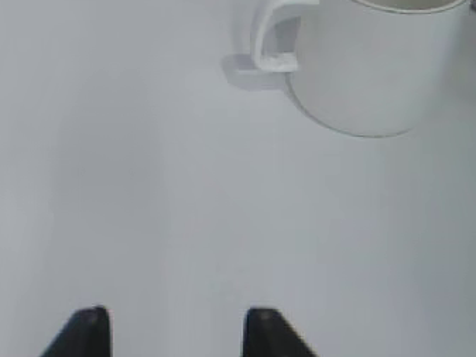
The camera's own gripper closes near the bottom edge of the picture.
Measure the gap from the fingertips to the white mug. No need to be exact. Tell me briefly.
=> Looks like 285 mm.
